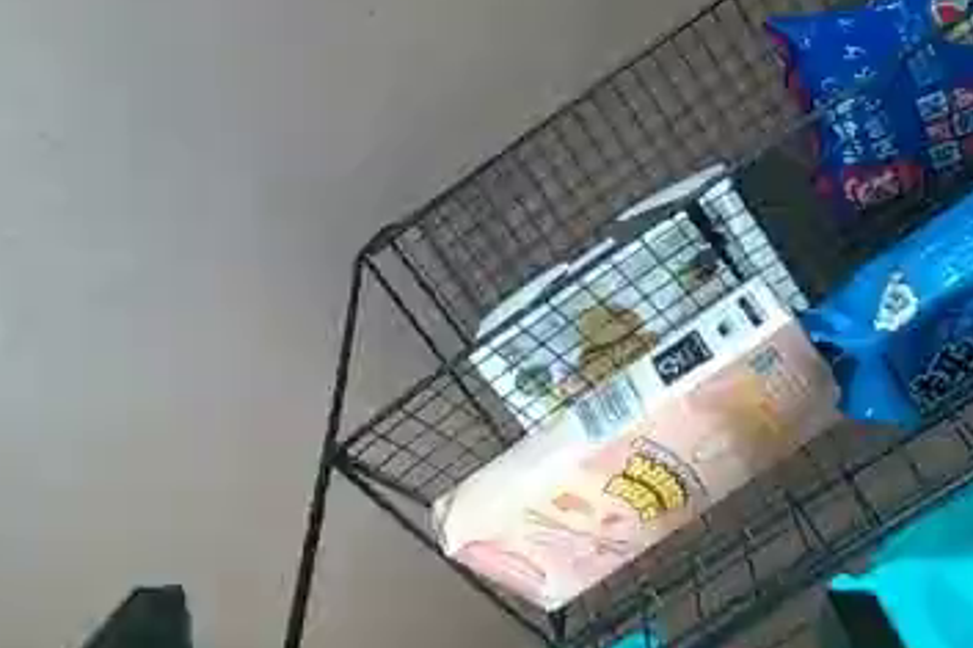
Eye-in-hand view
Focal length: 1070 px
How much farther forward along the gripper's pointing direction is the small box at (729, 392) than the fingertips? Answer: Roughly 227 millimeters.
Left or right: where is the small box at (729, 392) relative to the jaws? Answer: Right.
